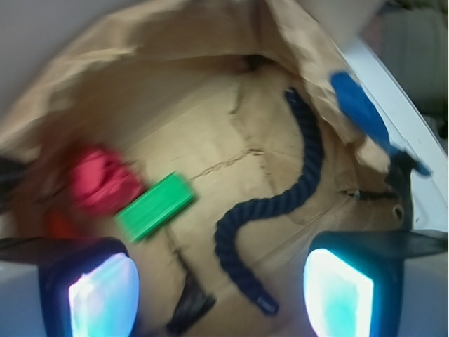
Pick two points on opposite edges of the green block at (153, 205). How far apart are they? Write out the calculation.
Actual size ≈ 3.1 cm
Endpoints: (144, 193), (166, 221)
Apparent size = √((166 − 144)² + (221 − 193)²) = 36 px
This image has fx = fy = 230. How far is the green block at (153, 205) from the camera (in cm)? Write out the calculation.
Distance from the camera = focal length × actual size ÷ apparent size = 230 × 3.1 ÷ 36 = 19.8 cm
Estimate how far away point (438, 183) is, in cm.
21.7
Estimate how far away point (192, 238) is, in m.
0.211
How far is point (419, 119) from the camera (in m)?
0.229
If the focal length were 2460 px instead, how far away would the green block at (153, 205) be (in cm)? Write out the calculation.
Distance from the camera = focal length × actual size ÷ apparent size = 2460 × 3.1 ÷ 36 = 211.8 cm
